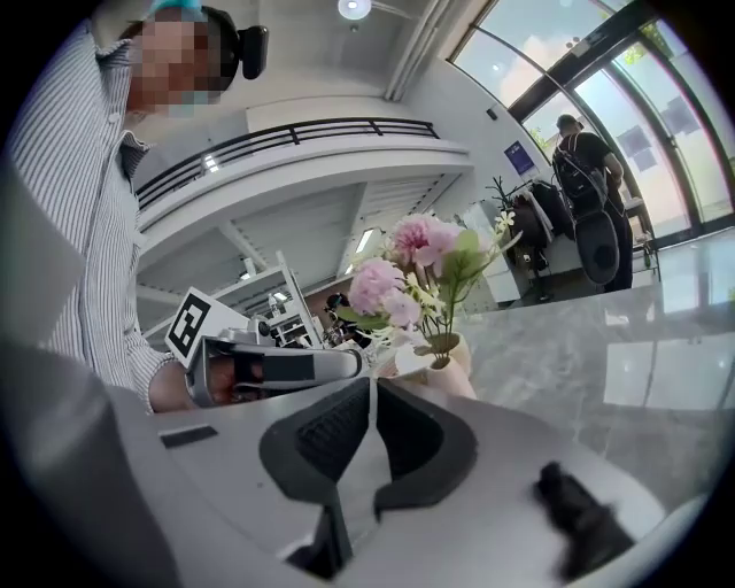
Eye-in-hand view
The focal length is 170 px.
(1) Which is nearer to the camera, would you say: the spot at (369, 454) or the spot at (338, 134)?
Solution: The spot at (369, 454), it seems.
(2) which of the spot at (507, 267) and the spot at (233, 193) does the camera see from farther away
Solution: My answer is the spot at (507, 267).
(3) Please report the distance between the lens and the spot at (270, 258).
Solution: Depth: 11.3 feet.
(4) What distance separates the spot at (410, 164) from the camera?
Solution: About 6.6 feet from the camera.
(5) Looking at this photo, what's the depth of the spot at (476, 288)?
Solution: Its depth is about 10.2 feet.
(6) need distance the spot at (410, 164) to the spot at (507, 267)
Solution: Around 6.9 feet, point to point.
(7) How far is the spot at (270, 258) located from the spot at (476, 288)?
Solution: 14.2 feet or so.
